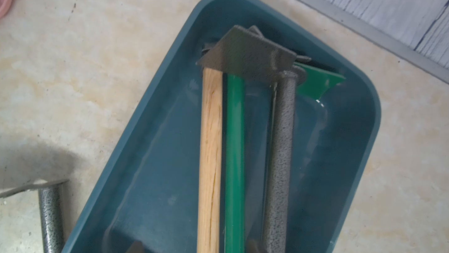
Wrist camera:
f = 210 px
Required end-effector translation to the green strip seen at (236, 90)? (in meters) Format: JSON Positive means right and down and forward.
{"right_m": 0.043, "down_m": -0.009, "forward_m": 0.178}
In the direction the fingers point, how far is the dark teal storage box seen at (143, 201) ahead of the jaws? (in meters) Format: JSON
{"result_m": 0.134}
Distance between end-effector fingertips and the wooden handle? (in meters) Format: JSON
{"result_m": 0.147}
